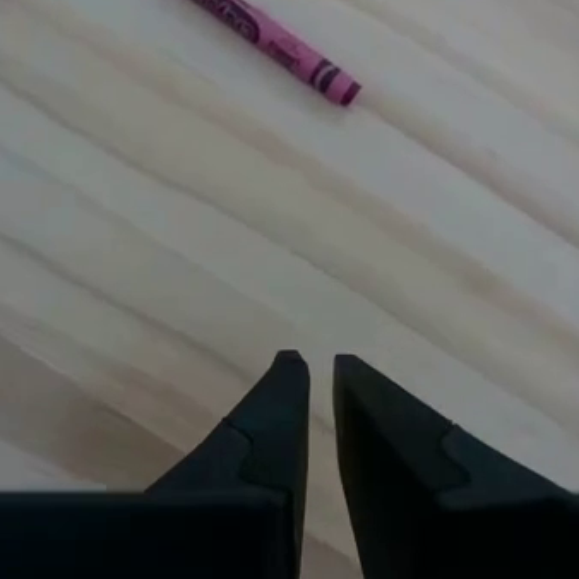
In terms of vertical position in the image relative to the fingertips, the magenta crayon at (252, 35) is further up.
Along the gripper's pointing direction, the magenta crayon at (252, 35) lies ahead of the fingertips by 0.090 meters.
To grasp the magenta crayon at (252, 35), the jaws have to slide left.
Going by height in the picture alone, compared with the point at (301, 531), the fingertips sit higher.
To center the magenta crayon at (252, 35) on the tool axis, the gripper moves 0.017 meters to the left and 0.065 meters up.
